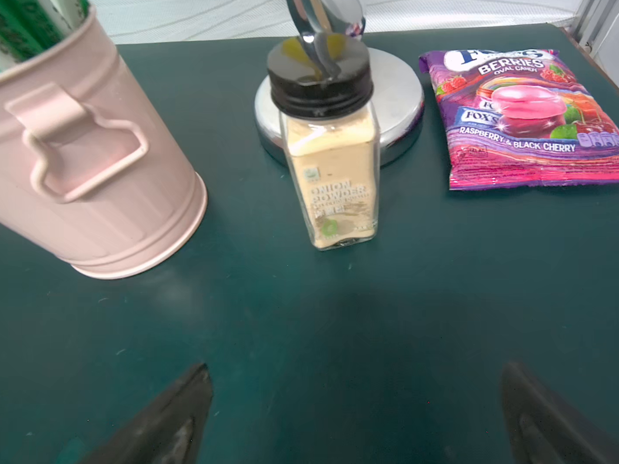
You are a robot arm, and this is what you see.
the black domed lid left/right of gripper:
left
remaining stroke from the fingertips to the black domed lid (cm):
7.4
